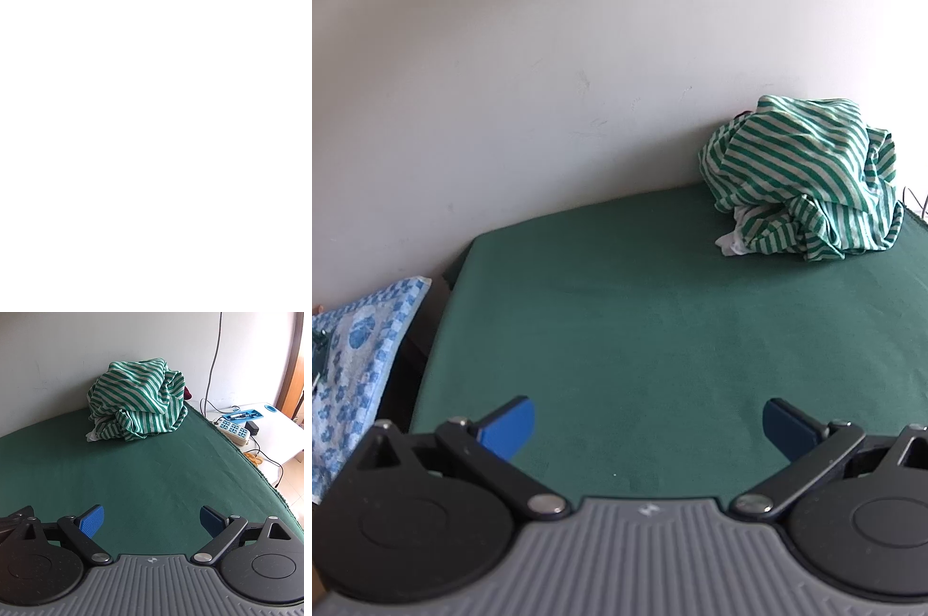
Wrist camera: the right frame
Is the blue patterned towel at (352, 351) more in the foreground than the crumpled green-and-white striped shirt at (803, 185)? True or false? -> false
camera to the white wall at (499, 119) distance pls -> 498 mm
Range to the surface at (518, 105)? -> 487 mm
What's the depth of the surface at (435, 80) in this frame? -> 427 mm
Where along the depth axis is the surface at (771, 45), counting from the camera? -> 421 mm
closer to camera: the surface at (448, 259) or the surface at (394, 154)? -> the surface at (394, 154)
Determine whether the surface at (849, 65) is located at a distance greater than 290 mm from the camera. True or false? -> true
